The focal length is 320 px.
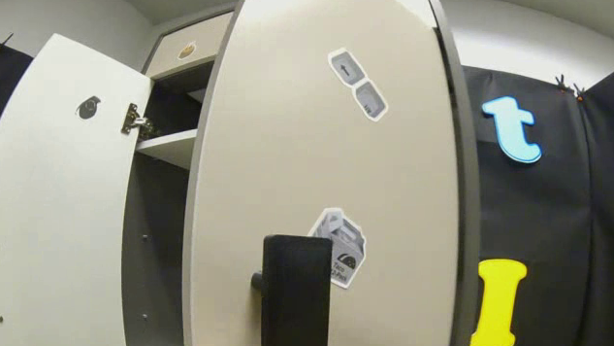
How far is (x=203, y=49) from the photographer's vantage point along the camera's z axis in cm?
51.2

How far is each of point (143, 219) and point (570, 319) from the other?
1205mm

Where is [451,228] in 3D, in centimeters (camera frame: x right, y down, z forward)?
(13.9, 5.5, 26.9)

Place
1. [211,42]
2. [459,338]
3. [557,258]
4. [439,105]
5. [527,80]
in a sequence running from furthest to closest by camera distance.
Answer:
1. [527,80]
2. [557,258]
3. [211,42]
4. [439,105]
5. [459,338]

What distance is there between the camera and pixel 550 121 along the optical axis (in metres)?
0.823

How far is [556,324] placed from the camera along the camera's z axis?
0.612 metres

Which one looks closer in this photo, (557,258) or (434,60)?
(434,60)

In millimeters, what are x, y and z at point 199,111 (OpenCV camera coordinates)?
(-252, -178, 697)

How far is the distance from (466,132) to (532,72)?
3.427 feet

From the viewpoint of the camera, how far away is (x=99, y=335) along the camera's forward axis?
1.092 ft

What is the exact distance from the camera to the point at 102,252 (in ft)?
1.290

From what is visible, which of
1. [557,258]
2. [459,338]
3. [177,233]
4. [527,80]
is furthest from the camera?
[527,80]

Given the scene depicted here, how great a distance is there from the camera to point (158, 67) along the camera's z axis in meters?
0.537

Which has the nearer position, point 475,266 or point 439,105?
point 475,266

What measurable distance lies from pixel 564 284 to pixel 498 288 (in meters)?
0.244

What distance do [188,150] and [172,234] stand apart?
201 mm

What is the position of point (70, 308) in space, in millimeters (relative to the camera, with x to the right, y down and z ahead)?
(-348, 184, 304)

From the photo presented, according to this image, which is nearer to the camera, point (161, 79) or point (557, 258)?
point (161, 79)

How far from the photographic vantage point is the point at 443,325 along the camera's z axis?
23.5 cm

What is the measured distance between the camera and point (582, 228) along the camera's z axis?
67.8cm

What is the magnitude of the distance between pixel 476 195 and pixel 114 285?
1.742 feet

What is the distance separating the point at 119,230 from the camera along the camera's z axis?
43.8 centimetres

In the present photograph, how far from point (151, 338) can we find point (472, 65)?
1.365 metres
